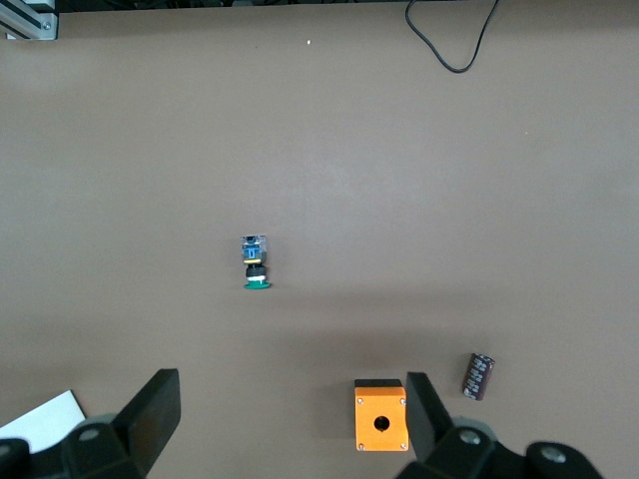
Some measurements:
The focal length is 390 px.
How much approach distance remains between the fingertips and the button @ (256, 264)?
About 16.4 in

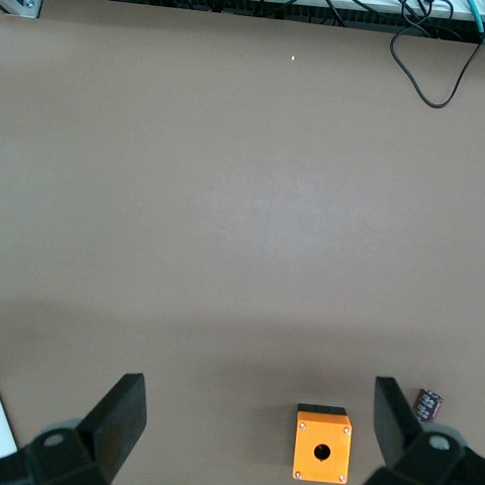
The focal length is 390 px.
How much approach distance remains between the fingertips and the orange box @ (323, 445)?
About 13.1 in

